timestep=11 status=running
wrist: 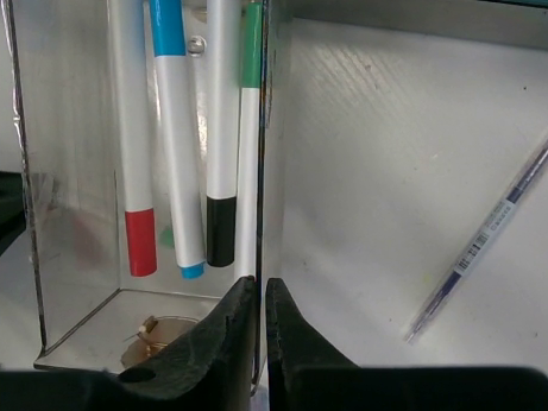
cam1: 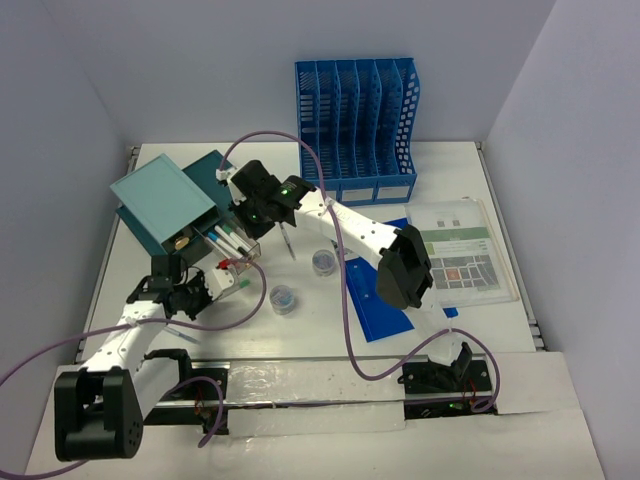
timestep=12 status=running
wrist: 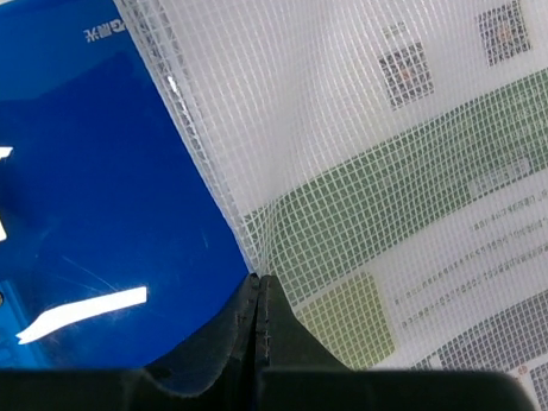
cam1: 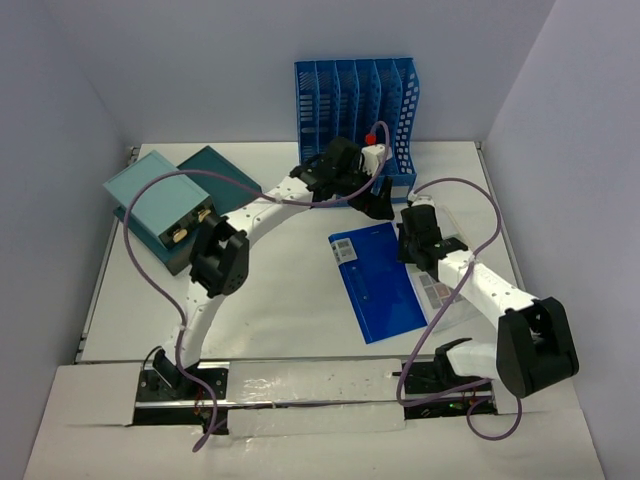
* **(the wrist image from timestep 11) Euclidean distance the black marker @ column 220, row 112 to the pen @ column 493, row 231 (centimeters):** 17.4
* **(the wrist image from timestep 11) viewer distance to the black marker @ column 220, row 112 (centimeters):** 18.3
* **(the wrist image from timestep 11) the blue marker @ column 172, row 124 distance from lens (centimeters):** 18.8
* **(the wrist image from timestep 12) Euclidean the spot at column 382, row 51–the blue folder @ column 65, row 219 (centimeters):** 15.4
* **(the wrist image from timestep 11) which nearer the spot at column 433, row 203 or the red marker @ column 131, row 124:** red marker @ column 131, row 124
